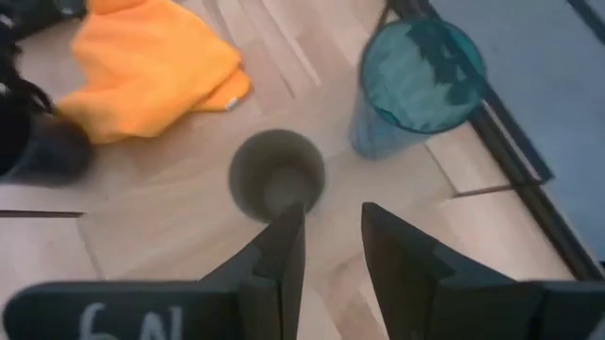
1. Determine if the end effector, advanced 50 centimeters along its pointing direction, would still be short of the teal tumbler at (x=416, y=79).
no
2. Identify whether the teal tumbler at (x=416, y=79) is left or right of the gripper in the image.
right
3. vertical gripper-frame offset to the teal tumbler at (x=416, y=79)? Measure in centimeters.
up by 3.3 centimeters
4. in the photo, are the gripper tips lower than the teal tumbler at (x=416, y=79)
yes
